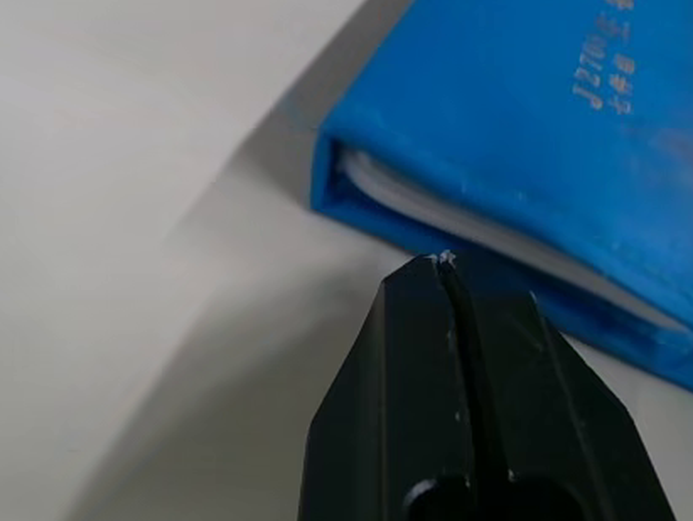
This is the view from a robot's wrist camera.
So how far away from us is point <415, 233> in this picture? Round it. ~12 cm
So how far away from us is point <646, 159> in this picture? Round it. ~12 cm
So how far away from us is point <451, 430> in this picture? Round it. ~6 cm
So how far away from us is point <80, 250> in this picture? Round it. ~11 cm
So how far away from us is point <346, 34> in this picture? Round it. ~16 cm
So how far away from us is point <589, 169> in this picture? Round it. ~11 cm
